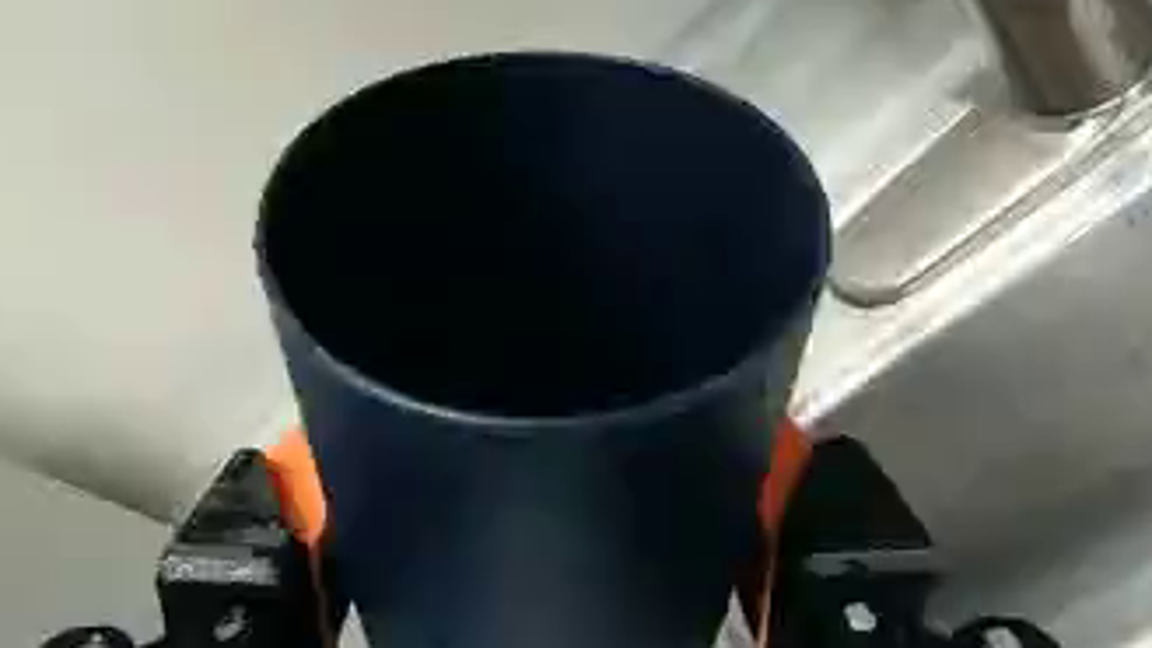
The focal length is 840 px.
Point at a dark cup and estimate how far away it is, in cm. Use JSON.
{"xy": [547, 264], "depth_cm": 16.7}
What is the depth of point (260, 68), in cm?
39.2
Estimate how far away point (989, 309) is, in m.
0.33
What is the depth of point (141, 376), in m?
0.48
